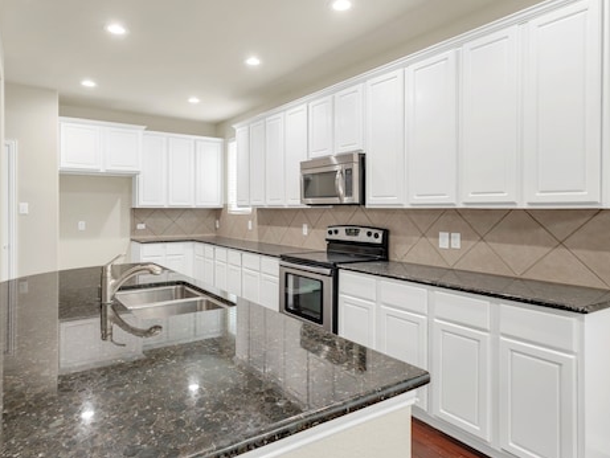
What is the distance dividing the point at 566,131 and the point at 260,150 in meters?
3.21

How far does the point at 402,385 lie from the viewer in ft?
3.44

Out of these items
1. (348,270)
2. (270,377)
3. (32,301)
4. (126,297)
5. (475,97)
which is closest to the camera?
(270,377)

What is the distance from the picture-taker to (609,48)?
2073mm

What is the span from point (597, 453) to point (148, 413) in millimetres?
2146

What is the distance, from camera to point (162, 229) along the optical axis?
5.90m

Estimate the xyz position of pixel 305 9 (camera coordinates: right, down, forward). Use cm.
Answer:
(0, -155, 280)

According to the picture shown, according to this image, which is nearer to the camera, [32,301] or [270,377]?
[270,377]

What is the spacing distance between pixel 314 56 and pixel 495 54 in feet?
5.53

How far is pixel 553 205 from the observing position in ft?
7.47

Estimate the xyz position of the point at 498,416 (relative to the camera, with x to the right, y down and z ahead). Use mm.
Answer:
(1006, 977, 2263)

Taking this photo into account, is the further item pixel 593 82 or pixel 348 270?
pixel 348 270

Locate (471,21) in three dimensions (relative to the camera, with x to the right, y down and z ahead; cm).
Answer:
(119, -149, 294)

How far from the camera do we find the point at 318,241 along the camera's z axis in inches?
176

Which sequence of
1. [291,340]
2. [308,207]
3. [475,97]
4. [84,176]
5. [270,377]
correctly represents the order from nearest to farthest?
[270,377], [291,340], [475,97], [308,207], [84,176]

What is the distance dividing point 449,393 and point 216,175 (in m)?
4.56

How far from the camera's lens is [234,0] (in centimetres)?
266

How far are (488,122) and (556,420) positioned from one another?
163 centimetres

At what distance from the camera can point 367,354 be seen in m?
1.24

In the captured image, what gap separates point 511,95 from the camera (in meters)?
2.42

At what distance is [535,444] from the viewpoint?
212cm

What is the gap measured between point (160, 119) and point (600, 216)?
539 cm

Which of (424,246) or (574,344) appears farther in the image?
(424,246)
